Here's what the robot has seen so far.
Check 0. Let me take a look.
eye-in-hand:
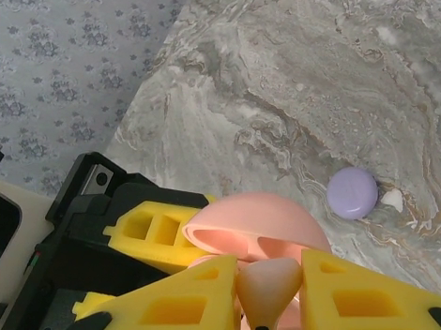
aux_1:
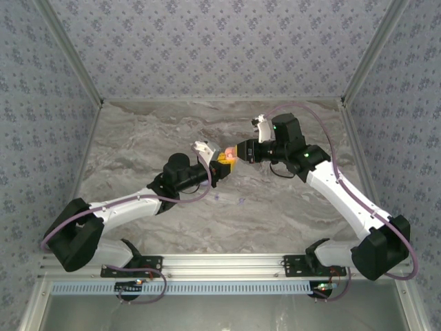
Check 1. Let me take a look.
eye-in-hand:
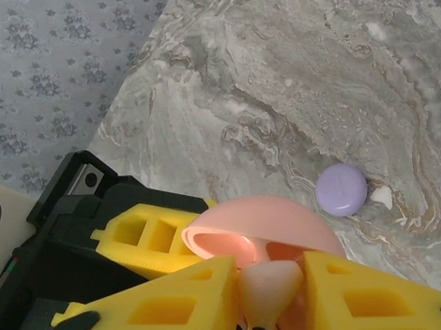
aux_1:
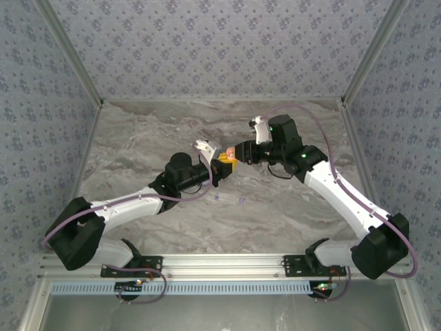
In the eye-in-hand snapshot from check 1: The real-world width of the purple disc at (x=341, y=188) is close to 1.9 in.
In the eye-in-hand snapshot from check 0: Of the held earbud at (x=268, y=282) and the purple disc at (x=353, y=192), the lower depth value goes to the held earbud.
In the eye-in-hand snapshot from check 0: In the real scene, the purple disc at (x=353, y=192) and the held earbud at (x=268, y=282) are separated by 10.5 in, point to point.
